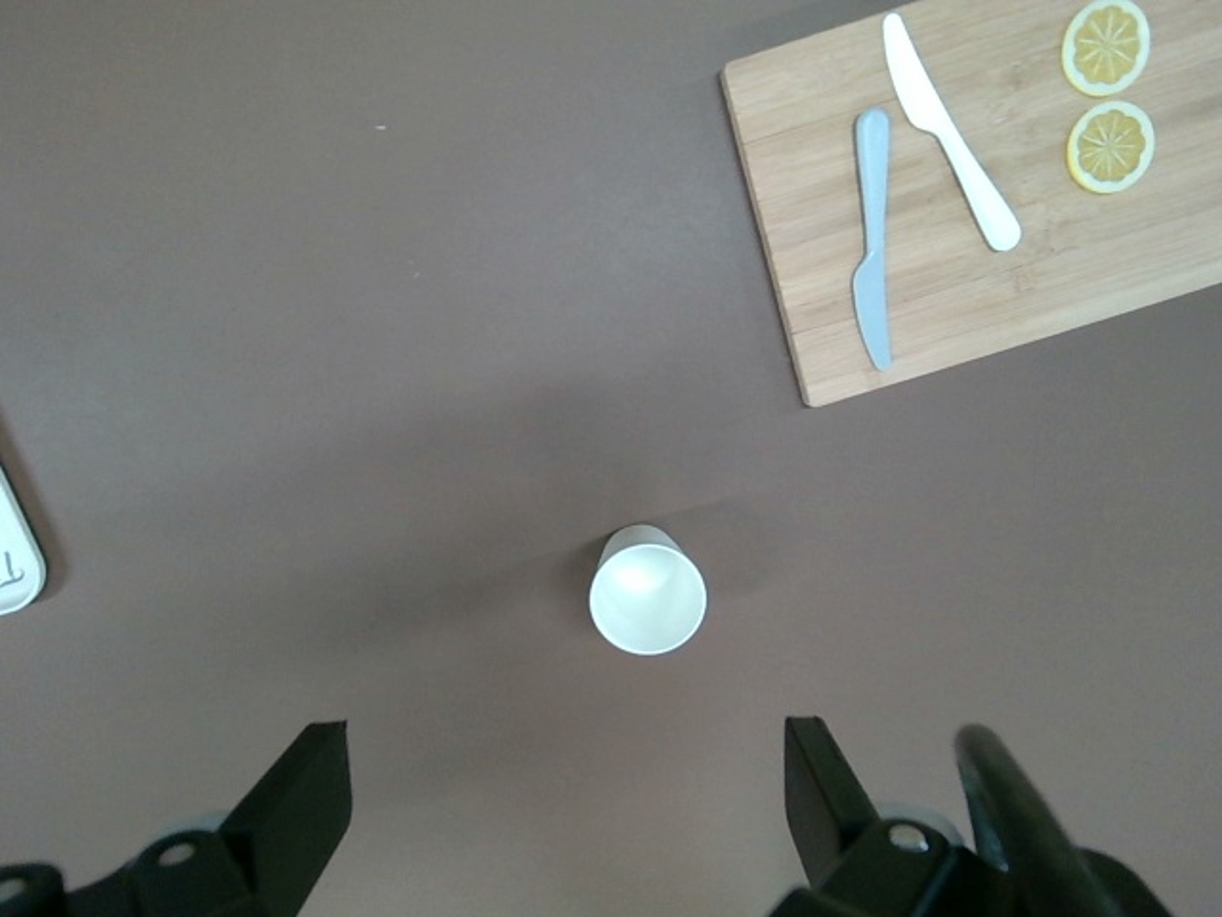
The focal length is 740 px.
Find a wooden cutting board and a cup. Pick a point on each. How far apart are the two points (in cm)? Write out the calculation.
Wooden cutting board: pixel (1096, 256), depth ~ 51.8 cm
Cup: pixel (646, 591), depth ~ 54.6 cm
Gap across the image ~ 39.8 cm
Depth gap = 54.6 - 51.8 = 2.8 cm
Distance = sqrt(gap across the image**2 + depth gap**2) = sqrt(39.8**2 + 2.8**2) = 39.9 cm
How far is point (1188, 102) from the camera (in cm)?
50.1
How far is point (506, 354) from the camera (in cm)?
52.9
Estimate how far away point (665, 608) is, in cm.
52.3
